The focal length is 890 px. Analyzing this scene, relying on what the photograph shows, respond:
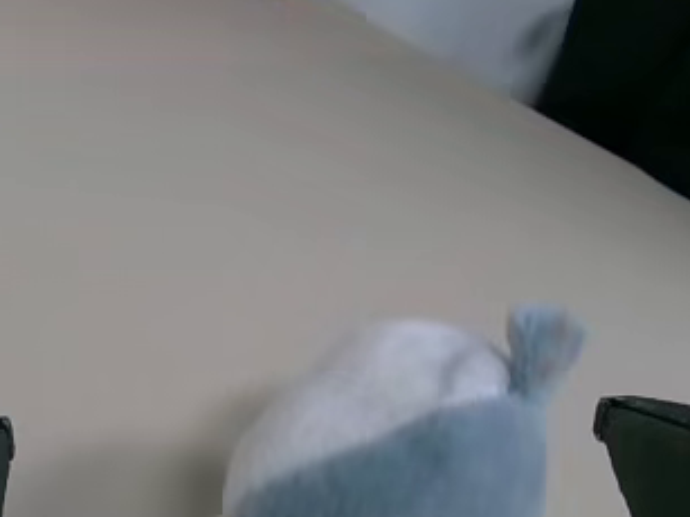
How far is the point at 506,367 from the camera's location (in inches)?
7.82

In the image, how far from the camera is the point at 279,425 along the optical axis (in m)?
0.19

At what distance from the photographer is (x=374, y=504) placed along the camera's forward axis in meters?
0.18

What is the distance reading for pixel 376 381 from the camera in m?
0.19

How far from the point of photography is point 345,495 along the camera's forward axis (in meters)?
0.18

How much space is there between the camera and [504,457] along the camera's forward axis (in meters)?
0.18

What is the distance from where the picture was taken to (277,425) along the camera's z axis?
193 mm

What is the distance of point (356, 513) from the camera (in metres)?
0.18

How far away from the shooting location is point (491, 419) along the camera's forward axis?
0.18 m
